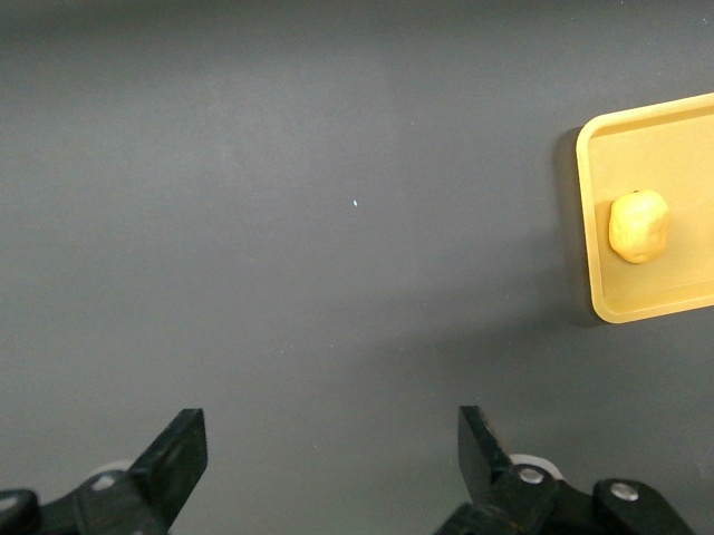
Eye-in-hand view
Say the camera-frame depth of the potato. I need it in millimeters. 514
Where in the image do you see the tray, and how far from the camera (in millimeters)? (592, 223), 537mm
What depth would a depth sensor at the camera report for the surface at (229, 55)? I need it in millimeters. 519
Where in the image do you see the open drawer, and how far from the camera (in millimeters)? not in this picture
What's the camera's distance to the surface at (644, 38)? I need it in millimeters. 527
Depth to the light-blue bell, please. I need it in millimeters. no light-blue bell in view
